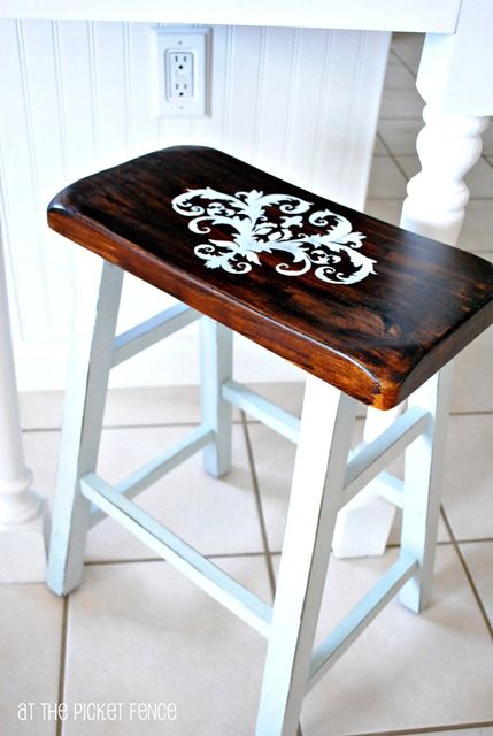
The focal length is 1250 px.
How wide does the hand have to open to take the stool leg near <305, 552>?
[A] 0.03 meters
[B] 0.05 meters
[C] 0.09 meters
[D] 0.16 meters
B
Guess the length of the white outlet cover plate near <200, 69>.
[A] 0.26 meters
[B] 0.12 meters
B
Please compare the white outlet cover plate near <200, 69> and the turned white table leg near <433, 222> and say which is nearer to the camera.
[A] the white outlet cover plate
[B] the turned white table leg
B
How far should the jaws open to grab the pale blue painted leg near <83, 418>?
[A] 0.03 meters
[B] 0.01 meters
[C] 0.05 meters
[D] 0.02 meters
C
Measured side to side, is the white outlet cover plate near <200, 69> larger than 0.12 meters?
[A] No
[B] Yes
A
